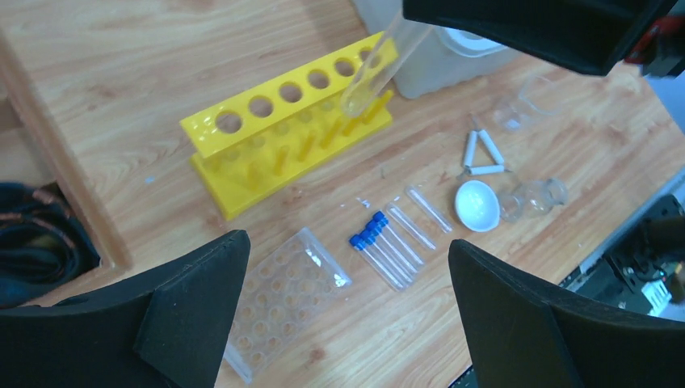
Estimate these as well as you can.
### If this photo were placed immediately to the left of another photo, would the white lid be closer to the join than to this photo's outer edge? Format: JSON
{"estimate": "yes"}

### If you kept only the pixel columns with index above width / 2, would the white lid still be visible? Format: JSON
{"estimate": "yes"}

